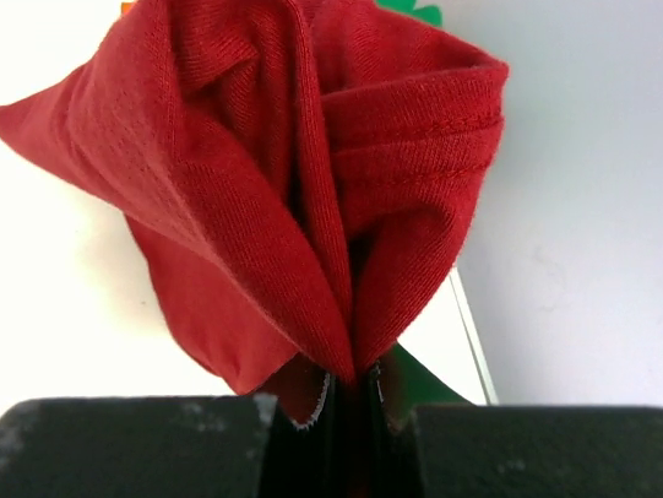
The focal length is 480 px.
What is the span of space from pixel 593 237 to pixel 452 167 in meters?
0.334

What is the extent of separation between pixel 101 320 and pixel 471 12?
1.227 ft

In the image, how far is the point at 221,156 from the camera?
0.302ft

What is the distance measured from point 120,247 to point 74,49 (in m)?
0.134

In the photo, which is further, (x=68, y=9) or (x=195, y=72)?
(x=68, y=9)

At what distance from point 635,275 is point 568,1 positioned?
20.6 centimetres

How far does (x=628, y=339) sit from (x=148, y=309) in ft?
1.209

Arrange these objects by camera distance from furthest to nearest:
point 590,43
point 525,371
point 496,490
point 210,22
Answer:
1. point 525,371
2. point 590,43
3. point 210,22
4. point 496,490

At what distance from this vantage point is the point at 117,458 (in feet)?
0.107

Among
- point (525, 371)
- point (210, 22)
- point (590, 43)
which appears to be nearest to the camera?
point (210, 22)

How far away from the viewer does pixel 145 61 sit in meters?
0.088

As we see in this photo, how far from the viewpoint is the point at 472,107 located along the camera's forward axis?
8.9cm

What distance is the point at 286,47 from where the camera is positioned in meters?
0.090

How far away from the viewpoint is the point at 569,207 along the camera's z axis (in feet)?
1.251

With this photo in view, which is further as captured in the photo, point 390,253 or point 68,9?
point 68,9

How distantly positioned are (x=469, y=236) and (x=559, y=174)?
0.418 feet

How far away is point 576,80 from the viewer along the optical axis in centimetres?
34.1

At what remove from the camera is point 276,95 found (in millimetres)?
94

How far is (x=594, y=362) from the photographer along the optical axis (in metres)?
0.409

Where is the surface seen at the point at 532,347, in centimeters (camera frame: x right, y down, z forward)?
(19.9, 9.8, 46.7)

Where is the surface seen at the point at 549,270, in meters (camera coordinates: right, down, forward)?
(0.195, 0.019, 0.419)

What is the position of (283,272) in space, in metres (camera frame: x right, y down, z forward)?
(-0.009, 0.005, 0.093)

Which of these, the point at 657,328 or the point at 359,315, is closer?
the point at 359,315
